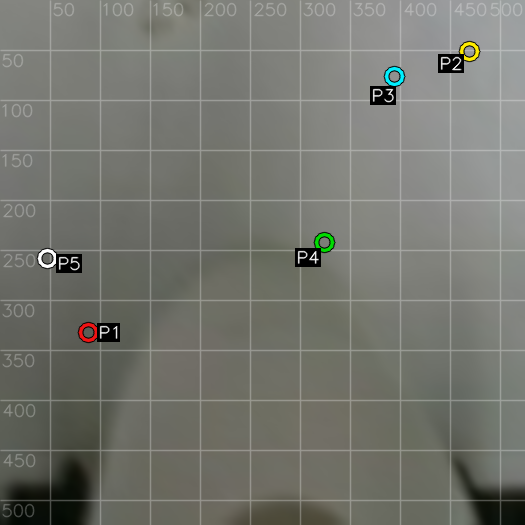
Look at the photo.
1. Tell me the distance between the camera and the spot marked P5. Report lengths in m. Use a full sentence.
The camera depth at the spot marked P5 is 0.087 meters.
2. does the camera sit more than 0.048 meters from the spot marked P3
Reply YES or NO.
YES.
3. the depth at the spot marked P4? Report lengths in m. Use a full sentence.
The distance from the camera to the spot marked P4 is 0.090 meters.
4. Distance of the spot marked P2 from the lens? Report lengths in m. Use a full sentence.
Measured from the camera, the spot marked P2 is 0.090 meters away.
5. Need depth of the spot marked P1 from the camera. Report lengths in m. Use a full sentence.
From where the picture was taken, the spot marked P1 is about 0.088 meters away.
